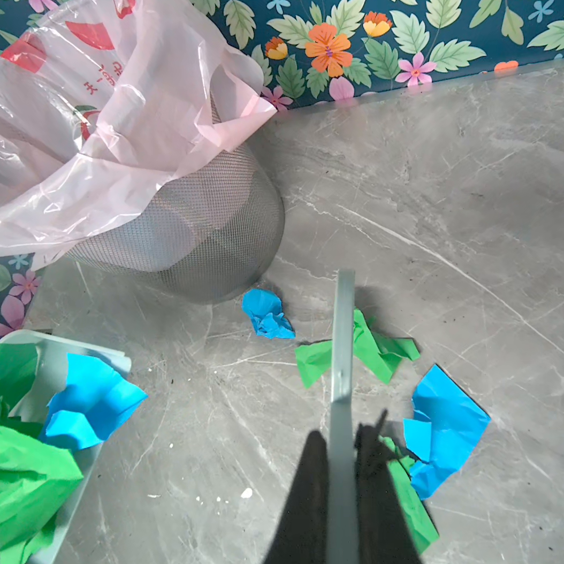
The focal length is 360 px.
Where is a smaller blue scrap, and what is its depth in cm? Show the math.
Location: (260, 303)
Endpoints: (254, 289), (276, 338)
Size in pixels = √((276 - 254)² + (338 - 289)²) = 54 px
Physical size ≈ 6.7 cm
Distance from the camera = focal length × physical size / size in pixels = 360 × 6.7 / 54 = 44.7 cm
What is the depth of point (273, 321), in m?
0.428
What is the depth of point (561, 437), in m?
0.331
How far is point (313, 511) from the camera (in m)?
0.066
